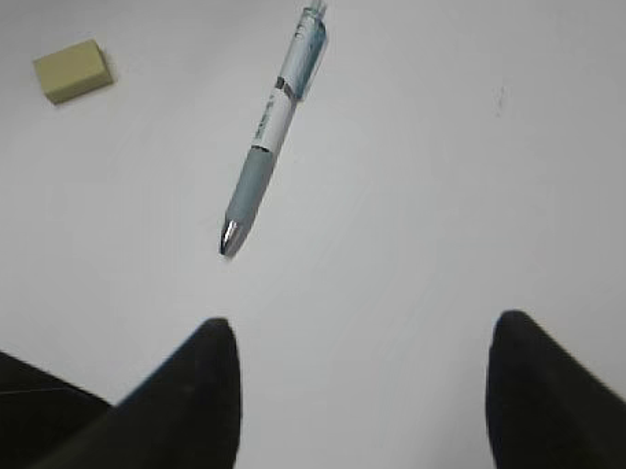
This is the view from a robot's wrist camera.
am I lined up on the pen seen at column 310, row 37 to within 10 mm no
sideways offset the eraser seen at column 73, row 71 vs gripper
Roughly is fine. left by 14 cm
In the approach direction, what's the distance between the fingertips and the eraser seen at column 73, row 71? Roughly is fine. 24 cm
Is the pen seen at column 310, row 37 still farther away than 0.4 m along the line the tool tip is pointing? no
